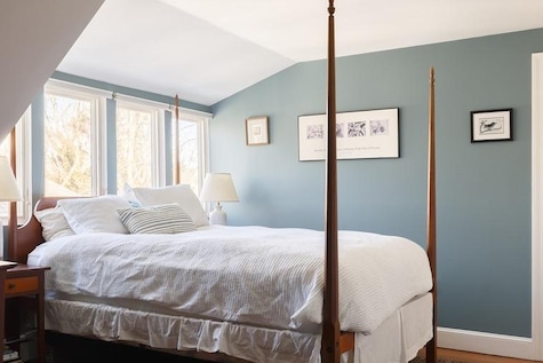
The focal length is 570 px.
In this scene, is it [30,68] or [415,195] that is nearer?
[30,68]

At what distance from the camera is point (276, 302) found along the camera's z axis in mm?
2487

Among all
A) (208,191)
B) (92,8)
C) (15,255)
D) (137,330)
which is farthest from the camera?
(208,191)

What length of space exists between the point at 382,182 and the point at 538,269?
4.26 feet

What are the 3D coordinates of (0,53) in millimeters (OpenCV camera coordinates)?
(-1042, -492, 2163)

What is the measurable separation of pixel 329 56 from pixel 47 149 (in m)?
2.45

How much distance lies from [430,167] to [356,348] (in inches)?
59.1

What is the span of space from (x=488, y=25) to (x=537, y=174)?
109cm

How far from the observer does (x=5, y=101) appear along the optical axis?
236 centimetres

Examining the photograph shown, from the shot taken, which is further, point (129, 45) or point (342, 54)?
point (342, 54)

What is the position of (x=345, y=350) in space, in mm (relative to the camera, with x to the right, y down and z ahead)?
(314, 718, 2413)

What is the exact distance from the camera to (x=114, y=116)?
4.49 metres

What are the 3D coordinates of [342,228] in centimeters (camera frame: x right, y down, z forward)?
(60, 40, 487)

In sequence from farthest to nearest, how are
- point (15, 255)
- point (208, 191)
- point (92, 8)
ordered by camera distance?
point (208, 191), point (15, 255), point (92, 8)

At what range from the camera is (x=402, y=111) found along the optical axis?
4586 mm

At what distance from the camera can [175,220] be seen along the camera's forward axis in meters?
3.78

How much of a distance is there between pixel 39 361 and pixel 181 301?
991mm

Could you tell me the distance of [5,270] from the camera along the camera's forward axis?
206 cm

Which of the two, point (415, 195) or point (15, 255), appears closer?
point (15, 255)

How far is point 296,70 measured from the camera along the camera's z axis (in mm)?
5087

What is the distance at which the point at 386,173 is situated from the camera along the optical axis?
15.2ft

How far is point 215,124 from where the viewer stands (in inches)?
219

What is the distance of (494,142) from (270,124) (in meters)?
1.93
